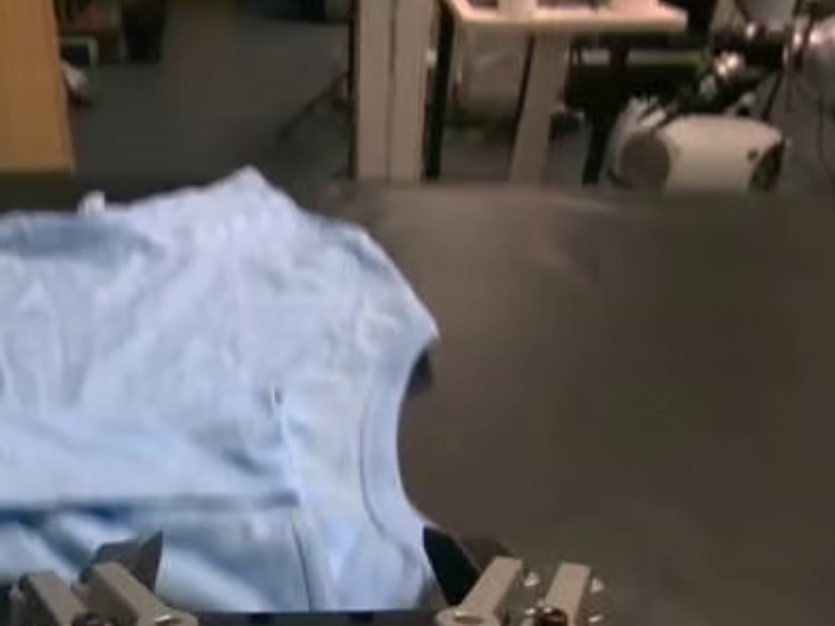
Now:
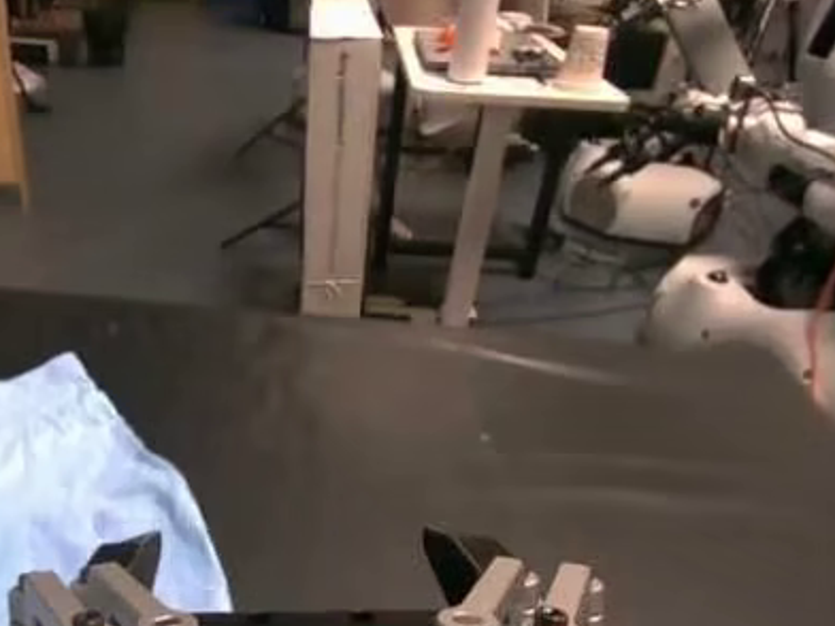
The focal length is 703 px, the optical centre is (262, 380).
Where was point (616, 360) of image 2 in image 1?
[695, 200]
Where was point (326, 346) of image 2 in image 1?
[400, 202]
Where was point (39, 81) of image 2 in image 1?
[81, 78]
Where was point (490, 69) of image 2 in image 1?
[541, 0]
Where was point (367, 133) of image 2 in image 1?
[419, 65]
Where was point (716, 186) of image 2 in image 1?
[775, 136]
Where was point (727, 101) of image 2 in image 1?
[790, 21]
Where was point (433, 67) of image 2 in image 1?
[483, 1]
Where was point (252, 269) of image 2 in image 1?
hidden
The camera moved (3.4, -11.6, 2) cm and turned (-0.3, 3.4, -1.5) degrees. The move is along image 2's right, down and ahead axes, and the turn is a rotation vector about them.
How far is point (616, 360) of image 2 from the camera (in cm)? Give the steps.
Same point in image 1: (695, 200)
Lens distortion: small
Corrected for the turn = (695, 200) rotated by (0.3, -3.4, 1.5) degrees = (644, 213)
Parallax in y = 213 - 360 = -147 px
Pixels from centre = 213 - 380 = -167 px
Depth = (focal length · move down - pixels from centre · move ahead) / parallax = (703 · (-11.6) - (-167) · 2) / (-147) = (-8154.8 - (-334)) / (-147) = -7820.8 / (-147) = 53.2 cm
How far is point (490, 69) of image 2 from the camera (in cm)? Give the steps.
Same point in image 1: (541, 0)
Lens distortion: small
Corrected for the turn = (541, 0) rotated by (0.3, -3.4, 1.5) degrees = (504, 10)
Parallax in y = 10 - 69 = -59 px
Pixels from centre = 10 - 380 = -370 px
Depth = (focal length · move down - pixels from centre · move ahead) / parallax = (703 · (-11.6) - (-370) · 2) / (-59) = (-8154.8 - (-740)) / (-59) = -7414.8 / (-59) = 125.7 cm
